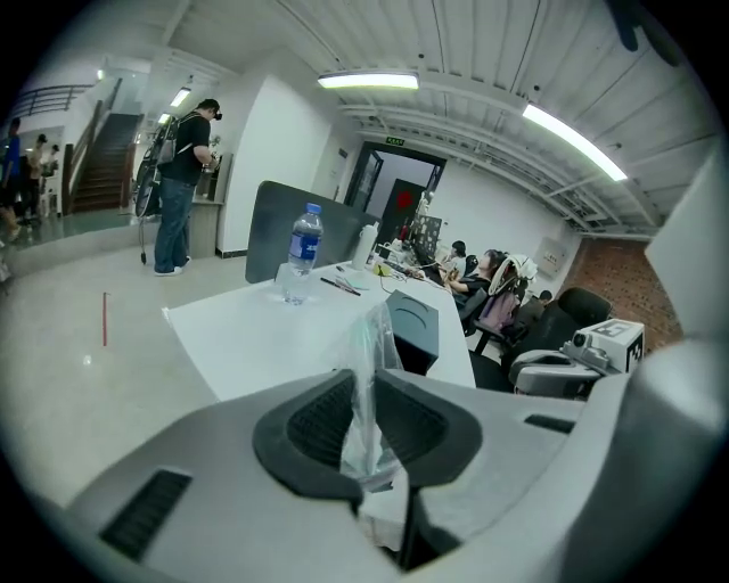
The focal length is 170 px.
### Tell me if the point at (445, 164) is farther away than the point at (437, 344).
A) Yes
B) No
A

### Which of the point at (338, 161) and the point at (410, 338) is at the front, depth-wise?
A) the point at (338, 161)
B) the point at (410, 338)
B

### What's the 3D distance the point at (437, 344) to the point at (410, 386)?
A) 547 mm
B) 1030 mm
C) 290 mm
C

